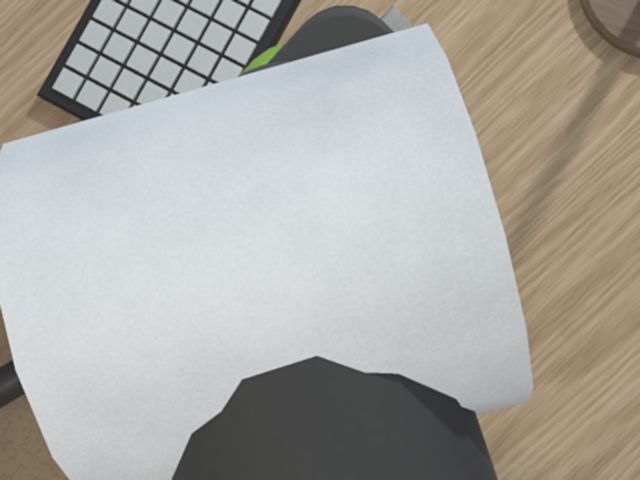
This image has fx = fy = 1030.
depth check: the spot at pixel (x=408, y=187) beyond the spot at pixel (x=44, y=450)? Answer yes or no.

no

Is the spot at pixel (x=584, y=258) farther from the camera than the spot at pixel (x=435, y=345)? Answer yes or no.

yes

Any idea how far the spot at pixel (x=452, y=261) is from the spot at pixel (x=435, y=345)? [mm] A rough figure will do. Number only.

18

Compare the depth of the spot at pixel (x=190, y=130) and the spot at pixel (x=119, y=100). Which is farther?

spot at pixel (x=119, y=100)

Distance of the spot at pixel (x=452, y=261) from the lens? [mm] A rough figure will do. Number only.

199

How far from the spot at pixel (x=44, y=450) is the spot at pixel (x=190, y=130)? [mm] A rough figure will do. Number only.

538

